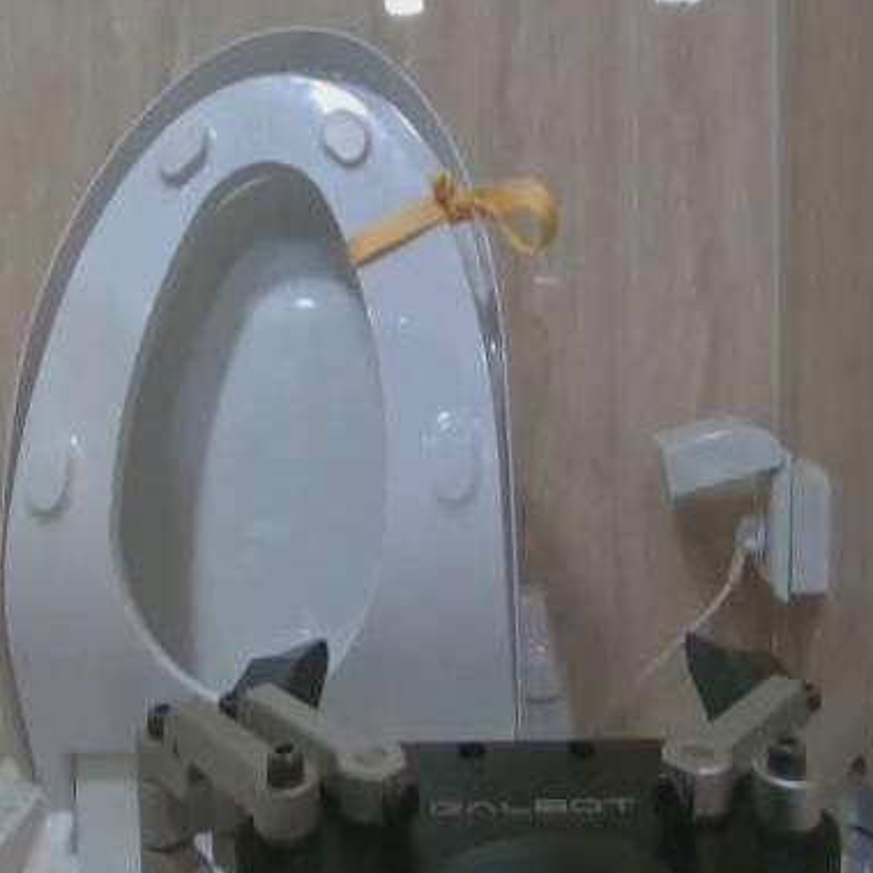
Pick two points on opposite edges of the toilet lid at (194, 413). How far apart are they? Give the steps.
True size ~ 34.0 cm
Endpoints: (15, 422), (503, 400)
Size in pixels = sqrt((503 - 15)**2 + (422 - 400)**2) = 488 px
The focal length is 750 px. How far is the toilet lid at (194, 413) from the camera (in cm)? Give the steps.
Depth = focal length * true size / size in pixels = 750 * 34.0 / 488 = 52.3 cm
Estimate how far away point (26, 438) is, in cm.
51.2
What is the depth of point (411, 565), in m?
0.46
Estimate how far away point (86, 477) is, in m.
0.50
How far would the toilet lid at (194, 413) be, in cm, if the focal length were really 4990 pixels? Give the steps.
Depth = focal length * true size / size in pixels = 4990 * 34.0 / 488 = 347.7 cm
